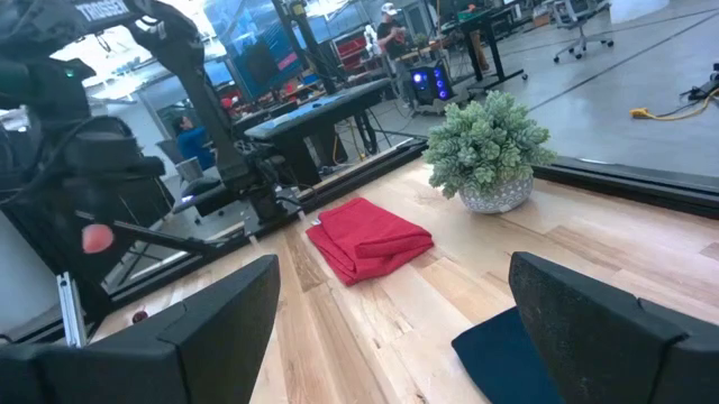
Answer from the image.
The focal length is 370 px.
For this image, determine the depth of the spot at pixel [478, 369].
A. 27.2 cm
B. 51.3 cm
A
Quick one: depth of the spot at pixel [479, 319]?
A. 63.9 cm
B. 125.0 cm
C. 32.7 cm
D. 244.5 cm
C
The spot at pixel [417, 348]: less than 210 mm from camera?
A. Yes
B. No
B
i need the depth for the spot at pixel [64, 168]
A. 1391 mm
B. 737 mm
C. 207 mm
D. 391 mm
D
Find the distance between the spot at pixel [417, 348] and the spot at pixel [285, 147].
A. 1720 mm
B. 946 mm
B
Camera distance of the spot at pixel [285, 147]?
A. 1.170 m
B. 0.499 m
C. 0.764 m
A
